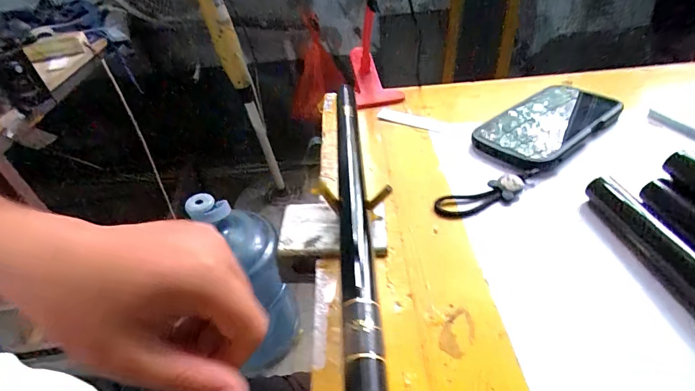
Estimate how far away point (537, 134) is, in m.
0.37
